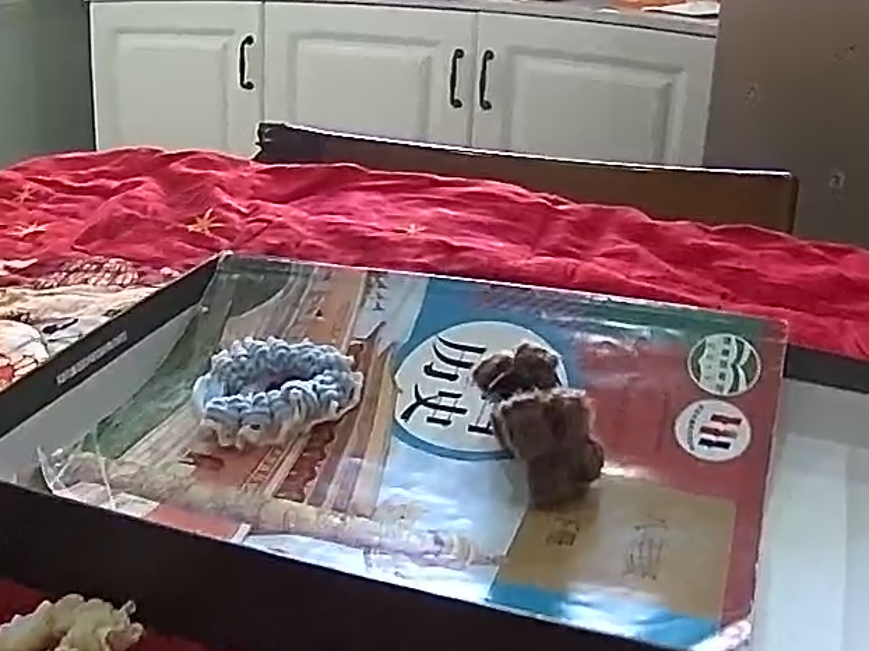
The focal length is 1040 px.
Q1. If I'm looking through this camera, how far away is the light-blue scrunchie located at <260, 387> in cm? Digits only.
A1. 42.1

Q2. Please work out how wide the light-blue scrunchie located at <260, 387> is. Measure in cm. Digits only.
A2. 6.6

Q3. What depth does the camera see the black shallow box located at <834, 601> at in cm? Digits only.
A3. 33.6

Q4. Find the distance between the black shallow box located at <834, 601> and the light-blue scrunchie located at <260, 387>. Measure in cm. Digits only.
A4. 24.1

